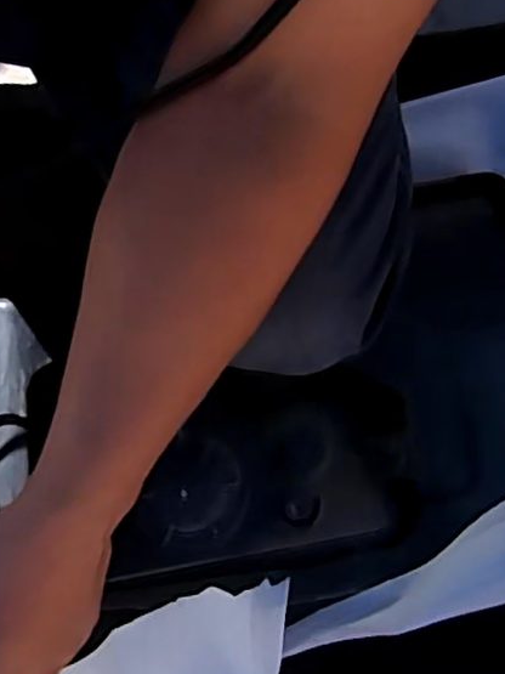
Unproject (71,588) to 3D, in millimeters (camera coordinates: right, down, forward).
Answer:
(-84, 118, 377)

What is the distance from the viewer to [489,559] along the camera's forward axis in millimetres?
541

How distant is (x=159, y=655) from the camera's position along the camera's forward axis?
1.524 ft

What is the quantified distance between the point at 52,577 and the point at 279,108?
0.762 feet

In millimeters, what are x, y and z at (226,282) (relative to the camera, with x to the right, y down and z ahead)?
(-10, -23, 315)

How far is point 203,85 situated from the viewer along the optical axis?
0.932ft

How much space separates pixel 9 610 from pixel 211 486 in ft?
0.39

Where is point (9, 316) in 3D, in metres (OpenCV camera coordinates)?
(-0.150, -0.015, 0.493)

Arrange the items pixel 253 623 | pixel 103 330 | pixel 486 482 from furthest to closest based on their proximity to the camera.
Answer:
pixel 486 482 > pixel 253 623 > pixel 103 330

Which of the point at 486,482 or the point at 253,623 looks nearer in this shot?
the point at 253,623

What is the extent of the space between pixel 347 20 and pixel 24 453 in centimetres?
32.9

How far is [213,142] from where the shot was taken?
0.29m

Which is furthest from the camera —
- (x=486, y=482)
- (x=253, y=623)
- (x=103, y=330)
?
(x=486, y=482)

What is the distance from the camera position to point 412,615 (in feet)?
1.77

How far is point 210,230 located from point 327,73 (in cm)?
7.7

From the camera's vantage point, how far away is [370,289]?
1.312ft

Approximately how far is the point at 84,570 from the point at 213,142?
0.22 m

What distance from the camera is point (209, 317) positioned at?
1.061 ft

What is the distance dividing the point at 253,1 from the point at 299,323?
0.16 meters

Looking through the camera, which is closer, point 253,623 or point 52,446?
point 52,446

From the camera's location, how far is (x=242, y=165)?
0.947 feet

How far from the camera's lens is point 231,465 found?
43.4cm
